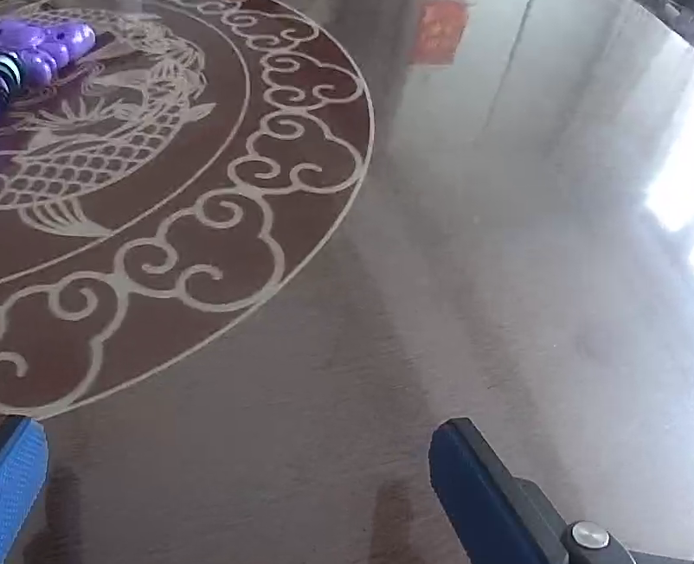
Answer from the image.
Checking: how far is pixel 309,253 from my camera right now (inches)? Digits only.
7
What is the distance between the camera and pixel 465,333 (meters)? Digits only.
0.17
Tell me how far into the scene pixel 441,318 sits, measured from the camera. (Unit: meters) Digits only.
0.17
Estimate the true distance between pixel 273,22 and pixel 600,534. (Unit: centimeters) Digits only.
29
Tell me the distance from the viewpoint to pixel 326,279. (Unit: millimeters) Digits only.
170
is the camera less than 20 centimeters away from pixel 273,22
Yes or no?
No
